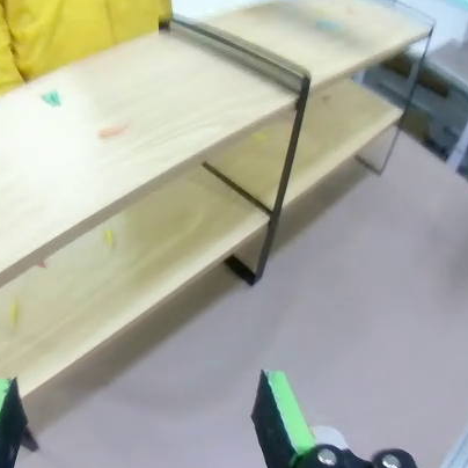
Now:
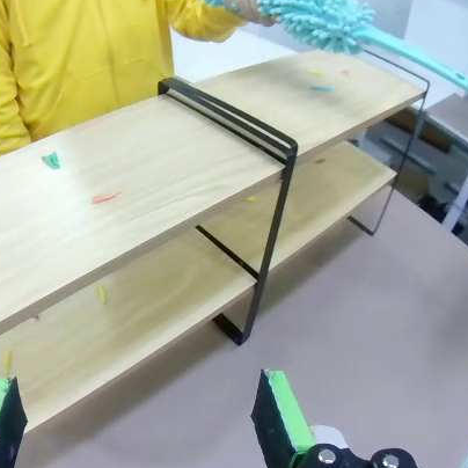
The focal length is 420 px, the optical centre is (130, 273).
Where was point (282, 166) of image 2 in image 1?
[295, 96]
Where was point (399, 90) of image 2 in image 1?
[405, 28]
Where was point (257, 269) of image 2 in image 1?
[271, 205]
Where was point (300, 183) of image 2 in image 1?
[307, 120]
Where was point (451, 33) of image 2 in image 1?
out of view
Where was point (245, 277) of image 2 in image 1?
[257, 215]
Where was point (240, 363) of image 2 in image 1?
[252, 305]
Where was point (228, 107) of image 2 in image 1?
[236, 39]
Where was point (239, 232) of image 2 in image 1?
[247, 170]
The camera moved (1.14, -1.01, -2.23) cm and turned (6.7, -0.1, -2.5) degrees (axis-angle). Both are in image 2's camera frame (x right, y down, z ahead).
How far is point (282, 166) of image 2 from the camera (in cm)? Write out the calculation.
In image 1: (295, 96)
Lens distortion: too large to triangulate
Depth ≈ 39.0 cm
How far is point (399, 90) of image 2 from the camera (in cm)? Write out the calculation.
In image 1: (405, 28)
Lens distortion: too large to triangulate
Depth ≈ 51.1 cm
